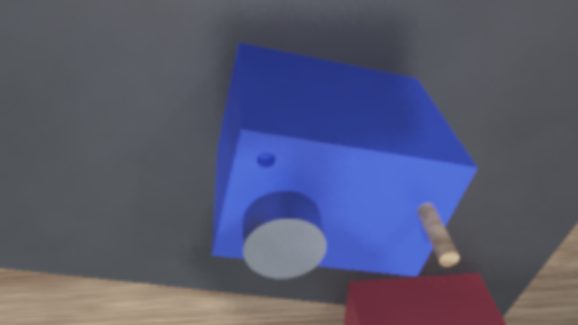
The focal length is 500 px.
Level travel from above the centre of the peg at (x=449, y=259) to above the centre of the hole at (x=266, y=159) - 56 mm
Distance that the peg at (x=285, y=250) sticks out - 13 mm
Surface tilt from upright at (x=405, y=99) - 0°
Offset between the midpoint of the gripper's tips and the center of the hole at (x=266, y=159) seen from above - 23 mm
